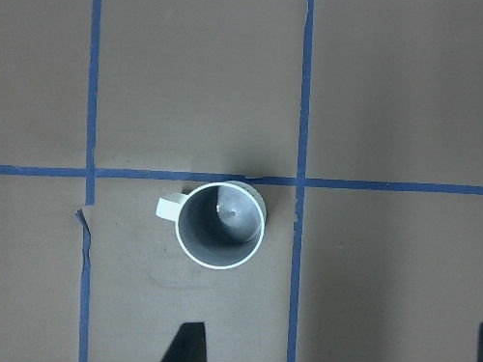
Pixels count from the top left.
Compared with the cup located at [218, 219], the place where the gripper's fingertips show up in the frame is lower.
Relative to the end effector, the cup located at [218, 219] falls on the left.
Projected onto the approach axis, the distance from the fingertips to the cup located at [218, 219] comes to 36cm.
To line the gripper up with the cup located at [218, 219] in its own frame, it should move 11cm left and 4cm down.
